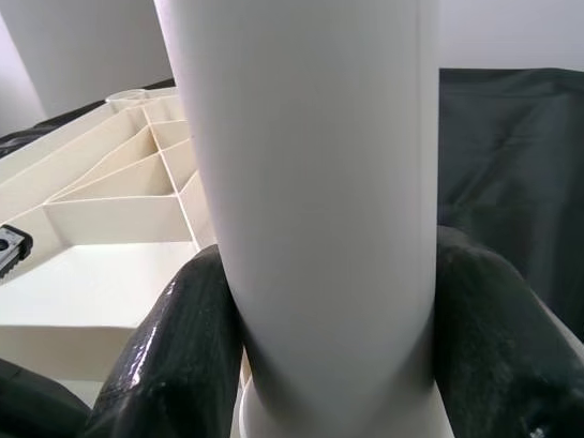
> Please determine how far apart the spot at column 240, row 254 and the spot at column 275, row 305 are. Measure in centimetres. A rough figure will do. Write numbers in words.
one centimetre
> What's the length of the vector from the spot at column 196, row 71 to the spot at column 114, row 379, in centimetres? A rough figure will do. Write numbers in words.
four centimetres
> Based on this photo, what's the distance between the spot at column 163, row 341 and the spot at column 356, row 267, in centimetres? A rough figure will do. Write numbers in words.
three centimetres
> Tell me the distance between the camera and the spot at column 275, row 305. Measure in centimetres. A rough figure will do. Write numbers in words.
seven centimetres
